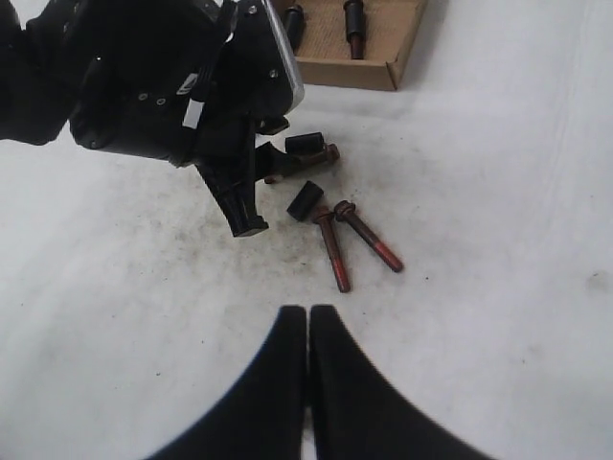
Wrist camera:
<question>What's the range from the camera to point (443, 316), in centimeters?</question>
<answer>34.3</answer>
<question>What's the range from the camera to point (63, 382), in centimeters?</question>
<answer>43.7</answer>
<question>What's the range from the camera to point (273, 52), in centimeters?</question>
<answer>26.9</answer>
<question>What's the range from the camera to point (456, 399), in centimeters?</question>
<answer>32.0</answer>
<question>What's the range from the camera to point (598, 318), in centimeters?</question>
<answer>30.9</answer>
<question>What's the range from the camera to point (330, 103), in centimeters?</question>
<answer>45.2</answer>
